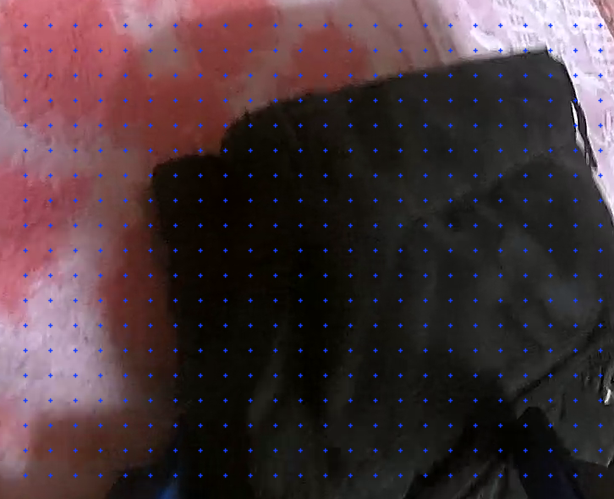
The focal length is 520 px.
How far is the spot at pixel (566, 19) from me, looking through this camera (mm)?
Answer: 318 millimetres
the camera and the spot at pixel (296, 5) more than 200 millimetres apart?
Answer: No
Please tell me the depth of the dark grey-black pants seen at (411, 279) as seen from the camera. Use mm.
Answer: 112 millimetres
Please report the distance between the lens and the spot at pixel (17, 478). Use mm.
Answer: 74 millimetres
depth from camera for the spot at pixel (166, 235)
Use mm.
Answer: 110 millimetres
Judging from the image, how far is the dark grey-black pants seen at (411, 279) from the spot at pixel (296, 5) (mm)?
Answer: 82 millimetres
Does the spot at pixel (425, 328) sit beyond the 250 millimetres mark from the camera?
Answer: No
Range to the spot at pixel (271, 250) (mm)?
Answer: 107 millimetres
